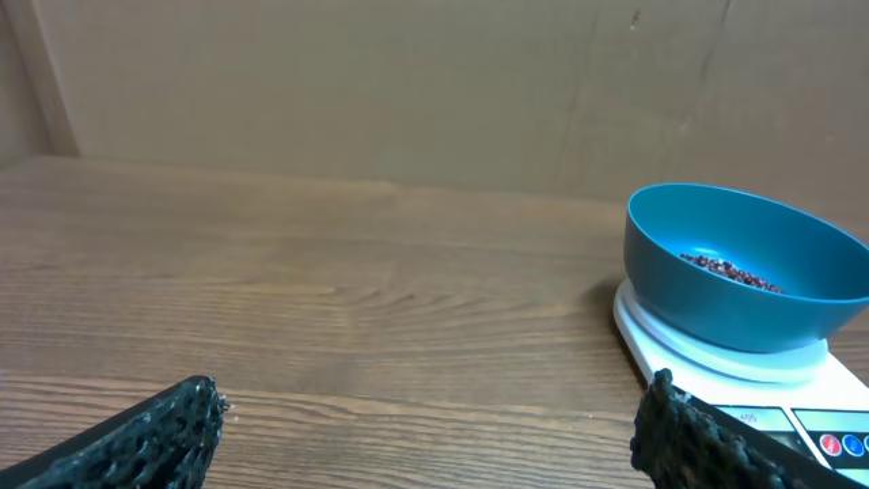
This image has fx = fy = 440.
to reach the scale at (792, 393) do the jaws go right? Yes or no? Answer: Yes.
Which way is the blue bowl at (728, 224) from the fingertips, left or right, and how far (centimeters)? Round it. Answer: right by 26
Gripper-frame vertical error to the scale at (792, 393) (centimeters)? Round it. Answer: down by 15
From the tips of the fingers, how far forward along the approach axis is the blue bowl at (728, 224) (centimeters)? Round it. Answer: 29
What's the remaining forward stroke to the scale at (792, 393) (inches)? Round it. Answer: 6
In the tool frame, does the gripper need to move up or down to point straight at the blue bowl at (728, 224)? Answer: down
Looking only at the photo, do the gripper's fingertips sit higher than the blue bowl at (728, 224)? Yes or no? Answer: No.
